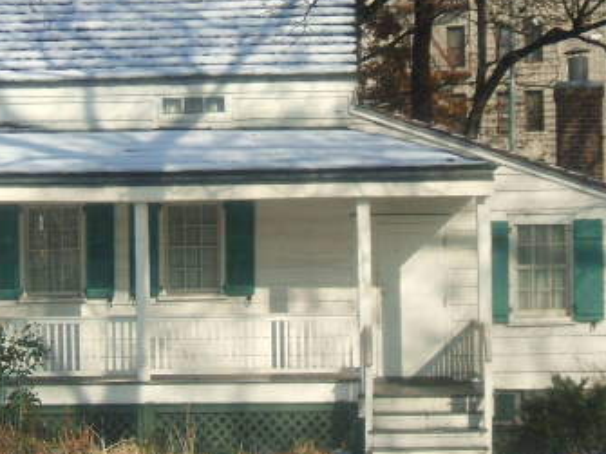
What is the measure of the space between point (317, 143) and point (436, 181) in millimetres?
2031

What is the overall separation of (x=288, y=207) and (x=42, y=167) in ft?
11.2

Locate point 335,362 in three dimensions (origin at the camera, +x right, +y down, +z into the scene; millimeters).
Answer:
(389, 1622, 18021)

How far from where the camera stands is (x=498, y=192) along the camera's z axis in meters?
19.9

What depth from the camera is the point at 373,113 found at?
2031 centimetres

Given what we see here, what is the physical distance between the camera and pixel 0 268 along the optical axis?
19278 millimetres

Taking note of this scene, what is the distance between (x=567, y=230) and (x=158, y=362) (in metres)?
5.70

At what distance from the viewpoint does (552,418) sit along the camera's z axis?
61.2 feet

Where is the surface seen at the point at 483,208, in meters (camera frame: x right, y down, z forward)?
(2.15, -0.21, 18.14)

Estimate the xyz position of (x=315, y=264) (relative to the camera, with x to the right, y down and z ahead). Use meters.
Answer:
(0.16, 0.50, 19.75)

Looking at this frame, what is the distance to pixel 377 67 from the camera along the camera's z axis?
3427 cm

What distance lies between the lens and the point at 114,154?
1879 centimetres

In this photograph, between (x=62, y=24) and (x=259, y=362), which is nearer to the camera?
(x=259, y=362)

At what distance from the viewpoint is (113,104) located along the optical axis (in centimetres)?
2056

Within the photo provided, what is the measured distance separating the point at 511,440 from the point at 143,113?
6.57 meters

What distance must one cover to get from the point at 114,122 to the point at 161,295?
2.71m

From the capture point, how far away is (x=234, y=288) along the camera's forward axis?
761 inches

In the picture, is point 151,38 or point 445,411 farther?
point 151,38

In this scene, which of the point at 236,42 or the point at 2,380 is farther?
the point at 236,42

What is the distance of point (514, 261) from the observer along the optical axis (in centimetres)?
1997

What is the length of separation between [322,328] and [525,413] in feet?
9.54
